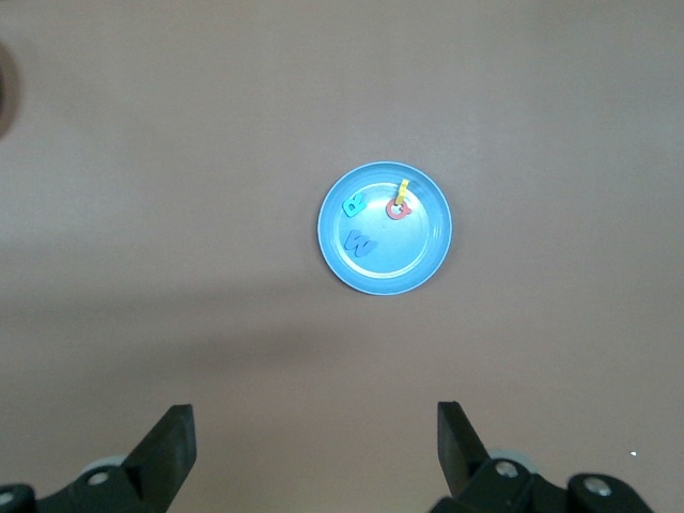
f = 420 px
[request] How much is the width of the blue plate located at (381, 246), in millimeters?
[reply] 196 mm.
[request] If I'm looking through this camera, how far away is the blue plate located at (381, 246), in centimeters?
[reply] 63.0 cm.
